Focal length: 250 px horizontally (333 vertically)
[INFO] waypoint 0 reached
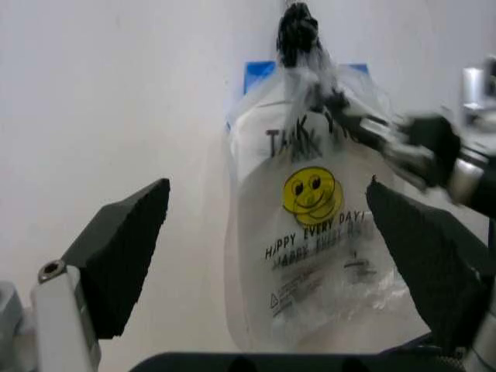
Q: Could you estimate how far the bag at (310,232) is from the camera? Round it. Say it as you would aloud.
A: Forty-four centimetres
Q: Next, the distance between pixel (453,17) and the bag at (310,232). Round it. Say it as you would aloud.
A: Forty-seven centimetres
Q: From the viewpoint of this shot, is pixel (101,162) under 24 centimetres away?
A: No
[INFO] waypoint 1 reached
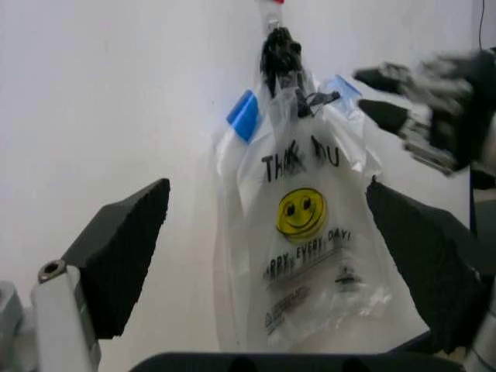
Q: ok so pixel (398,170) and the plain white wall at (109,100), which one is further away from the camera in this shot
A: Pixel (398,170)
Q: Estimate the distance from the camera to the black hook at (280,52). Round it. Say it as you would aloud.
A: Forty-three centimetres
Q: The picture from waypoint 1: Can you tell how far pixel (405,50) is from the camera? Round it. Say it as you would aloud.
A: Fifty-five centimetres
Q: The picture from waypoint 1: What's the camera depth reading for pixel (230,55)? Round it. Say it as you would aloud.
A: Forty-four centimetres
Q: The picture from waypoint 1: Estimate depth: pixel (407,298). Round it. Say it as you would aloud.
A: Sixty-two centimetres
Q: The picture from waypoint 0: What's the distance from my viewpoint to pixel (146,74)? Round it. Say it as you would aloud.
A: Thirty-nine centimetres
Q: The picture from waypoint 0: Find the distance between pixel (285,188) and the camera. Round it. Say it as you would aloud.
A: Forty-two centimetres
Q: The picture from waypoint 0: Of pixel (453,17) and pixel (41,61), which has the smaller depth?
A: Pixel (41,61)
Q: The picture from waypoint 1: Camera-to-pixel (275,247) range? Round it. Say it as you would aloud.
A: Forty-four centimetres
